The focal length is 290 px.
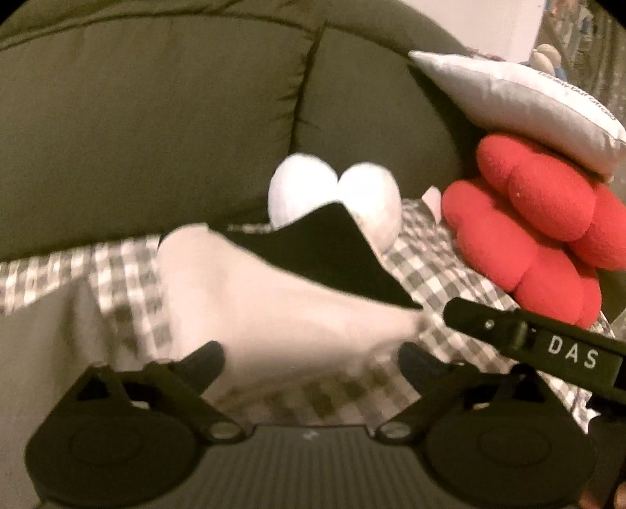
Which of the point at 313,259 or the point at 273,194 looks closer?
the point at 313,259

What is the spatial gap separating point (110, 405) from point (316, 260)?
20.4 centimetres

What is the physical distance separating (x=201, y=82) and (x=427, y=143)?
0.37 m

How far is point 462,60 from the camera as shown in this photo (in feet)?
1.03

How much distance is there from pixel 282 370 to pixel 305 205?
179 millimetres

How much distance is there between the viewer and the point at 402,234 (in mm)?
391

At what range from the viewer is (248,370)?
6.35 inches

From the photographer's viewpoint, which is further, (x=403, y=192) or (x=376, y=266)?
(x=403, y=192)

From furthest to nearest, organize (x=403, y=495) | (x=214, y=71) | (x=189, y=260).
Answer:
(x=214, y=71), (x=189, y=260), (x=403, y=495)

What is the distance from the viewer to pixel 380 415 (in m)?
0.21

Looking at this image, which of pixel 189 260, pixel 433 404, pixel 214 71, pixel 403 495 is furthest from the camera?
pixel 214 71

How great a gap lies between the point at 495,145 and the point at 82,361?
1.774 ft

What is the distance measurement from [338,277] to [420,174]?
33.2cm

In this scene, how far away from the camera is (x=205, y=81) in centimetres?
24.2

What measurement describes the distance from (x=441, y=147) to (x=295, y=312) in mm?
437

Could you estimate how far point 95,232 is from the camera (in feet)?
0.82

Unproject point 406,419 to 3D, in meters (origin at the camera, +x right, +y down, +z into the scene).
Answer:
(0.024, 0.035, 0.064)

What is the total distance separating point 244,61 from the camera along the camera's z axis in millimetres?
254

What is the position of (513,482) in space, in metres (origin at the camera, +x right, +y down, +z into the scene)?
(0.039, 0.039, 0.035)

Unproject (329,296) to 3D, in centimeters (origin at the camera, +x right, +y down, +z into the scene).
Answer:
(1.4, 1.4, 21.4)

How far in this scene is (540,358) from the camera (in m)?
0.08

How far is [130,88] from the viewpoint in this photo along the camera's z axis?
0.20 meters

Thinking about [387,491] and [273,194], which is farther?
[273,194]
